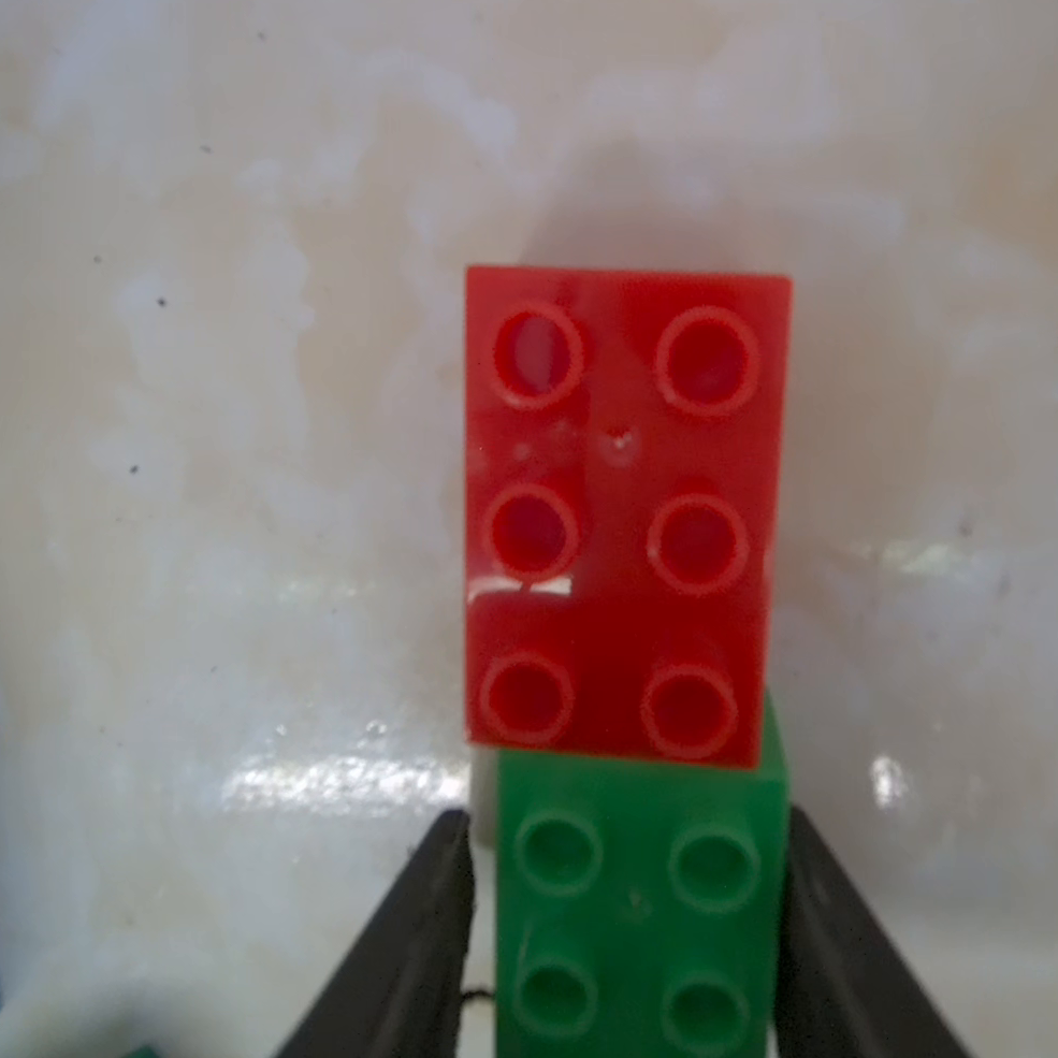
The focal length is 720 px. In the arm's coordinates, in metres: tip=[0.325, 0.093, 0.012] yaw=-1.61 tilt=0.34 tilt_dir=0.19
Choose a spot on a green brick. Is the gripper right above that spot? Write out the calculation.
Green brick: pixel (636, 936)
Where the gripper would land: (623, 867)
Error right in the image ≈ 0.003 m
Error up in the image ≈ 0.005 m, after correcting for the viewing angle (in raw pixels, the point is below the landing spot)
Image right, in the arm's axes = (cos(yaw), sin(yaw)) = (cos(-1.61), sin(-1.61)) = (-0.039, -0.999)
Image up, in the arm's axes = (-sin(yaw), cos(yaw)) = (0.999, -0.039)
Move = error right · image right + error up · image up = 0.003 · (-0.039, -0.999) + 0.005 · (0.999, -0.039) = (0.005, -0.003) m
New position = tip + move = (0.325, 0.093) + (0.005, -0.003) = (0.330, 0.090) m
Length of the move = √(0.005² + (-0.003)²) = 0.006 m
Lined up (within 0.02 m)? 0.006 < 0.02, so yes
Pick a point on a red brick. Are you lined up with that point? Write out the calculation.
Red brick: pixel (627, 512)
Where the gripper would land: (623, 867)
Error right in the image ≈ 0.001 m
Error up in the image ≈ 0.048 m
Image right, in the arm's axes = (cos(yaw), sin(yaw)) = (cos(-1.61), sin(-1.61)) = (-0.039, -0.999)
Image up, in the arm's axes = (-sin(yaw), cos(yaw)) = (0.999, -0.039)
Move = error right · image right + error up · image up = 0.001 · (-0.039, -0.999) + 0.048 · (0.999, -0.039) = (0.048, -0.003) m
New position = tip + move = (0.325, 0.093) + (0.048, -0.003) = (0.373, 0.090) m
Length of the move = √(0.048² + (-0.003)²) = 0.048 m
Lined up (within 0.02 m)? 0.048 ≥ 0.02, so no
